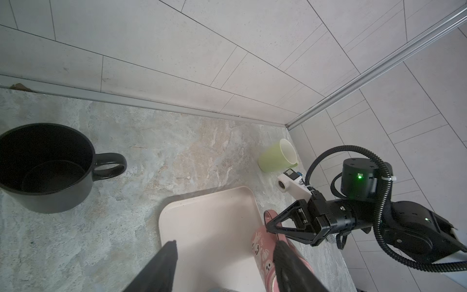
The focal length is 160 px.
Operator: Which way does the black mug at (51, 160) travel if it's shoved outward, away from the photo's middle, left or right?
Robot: left
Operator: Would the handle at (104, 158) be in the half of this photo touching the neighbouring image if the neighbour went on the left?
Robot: yes
